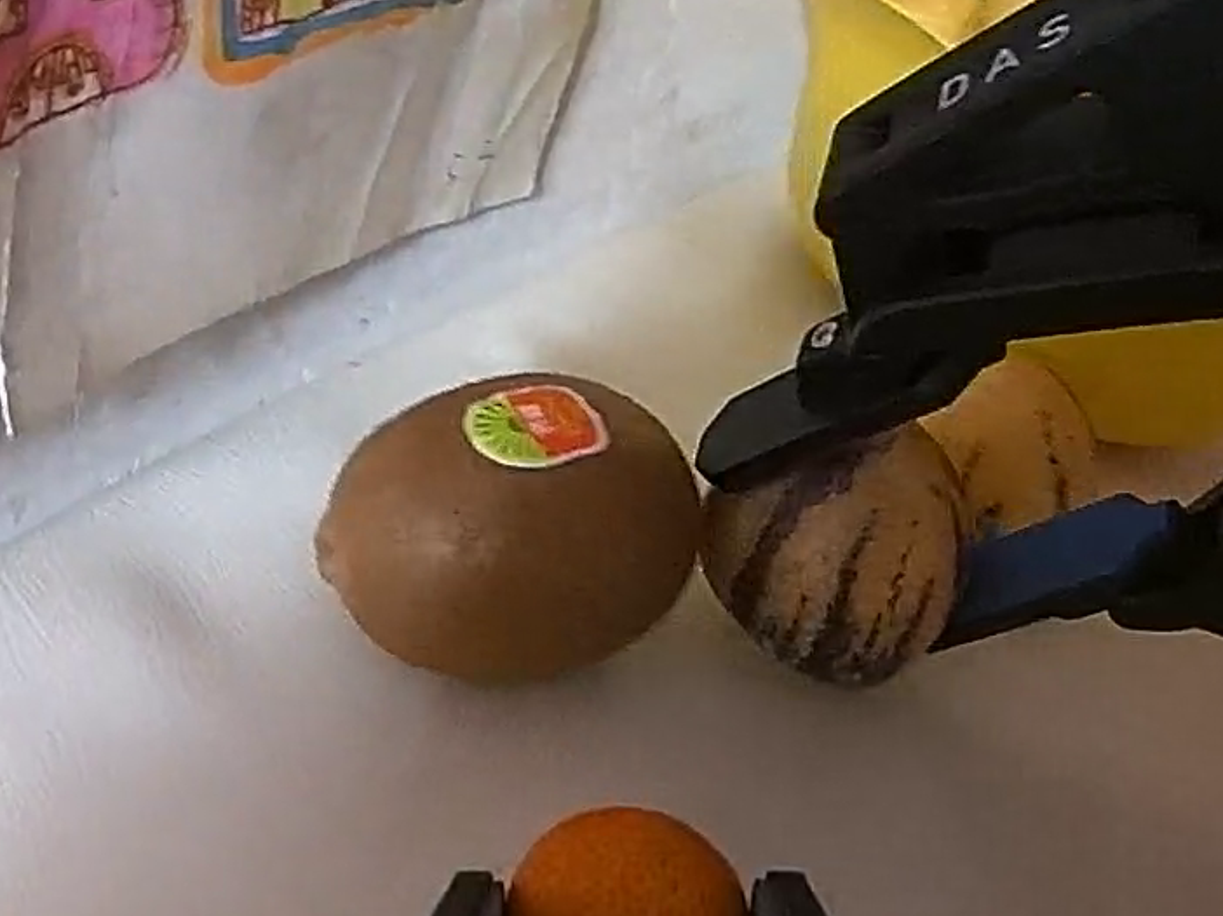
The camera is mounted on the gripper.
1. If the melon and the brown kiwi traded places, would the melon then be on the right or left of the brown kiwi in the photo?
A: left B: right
A
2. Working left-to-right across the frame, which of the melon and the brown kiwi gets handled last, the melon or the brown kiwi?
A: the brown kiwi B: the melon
B
